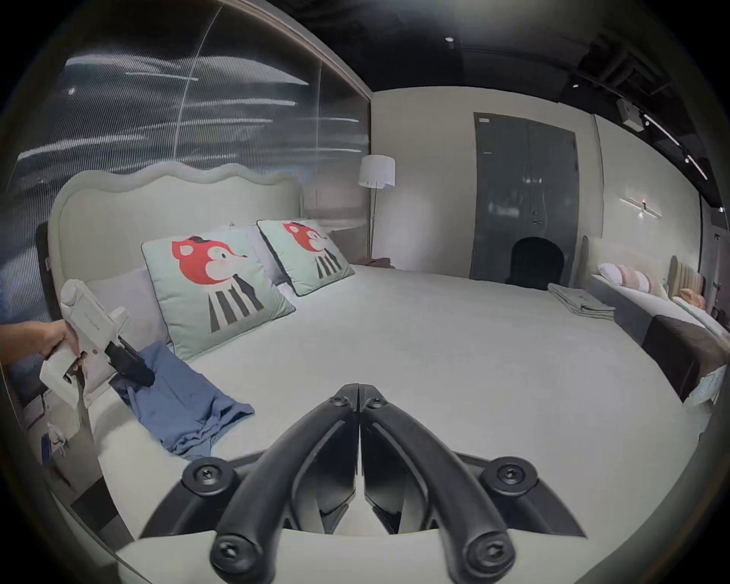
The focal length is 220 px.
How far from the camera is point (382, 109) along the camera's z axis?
7.446ft

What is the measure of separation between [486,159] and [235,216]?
2696 millimetres

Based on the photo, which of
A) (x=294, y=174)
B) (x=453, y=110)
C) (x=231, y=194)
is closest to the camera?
(x=231, y=194)

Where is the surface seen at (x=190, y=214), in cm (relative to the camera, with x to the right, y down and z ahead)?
(-78.0, -35.1, 71.8)

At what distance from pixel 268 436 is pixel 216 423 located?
94 millimetres

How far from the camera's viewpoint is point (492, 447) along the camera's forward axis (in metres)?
0.238

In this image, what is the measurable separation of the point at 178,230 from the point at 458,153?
2.829 meters

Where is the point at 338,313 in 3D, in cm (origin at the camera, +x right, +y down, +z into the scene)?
(-8.6, 6.7, 70.6)

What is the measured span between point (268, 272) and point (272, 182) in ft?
2.164

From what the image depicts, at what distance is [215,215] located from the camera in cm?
84.4

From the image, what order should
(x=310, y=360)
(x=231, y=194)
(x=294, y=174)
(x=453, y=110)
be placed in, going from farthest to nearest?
(x=453, y=110)
(x=294, y=174)
(x=231, y=194)
(x=310, y=360)

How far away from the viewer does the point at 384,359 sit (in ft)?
1.556

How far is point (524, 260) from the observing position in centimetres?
151.1

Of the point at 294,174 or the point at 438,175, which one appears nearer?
the point at 294,174

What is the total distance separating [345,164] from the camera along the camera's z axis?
2.043m

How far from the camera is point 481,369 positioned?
1.382ft

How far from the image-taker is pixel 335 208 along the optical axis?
78.24 inches

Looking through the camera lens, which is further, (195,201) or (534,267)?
(534,267)

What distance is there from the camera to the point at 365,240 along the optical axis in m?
2.726

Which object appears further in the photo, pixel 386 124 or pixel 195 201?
pixel 386 124

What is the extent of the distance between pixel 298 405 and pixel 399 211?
8.855 ft

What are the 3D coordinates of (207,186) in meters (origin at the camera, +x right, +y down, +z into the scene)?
(-0.756, -0.512, 0.771)

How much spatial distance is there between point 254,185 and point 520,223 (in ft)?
9.067
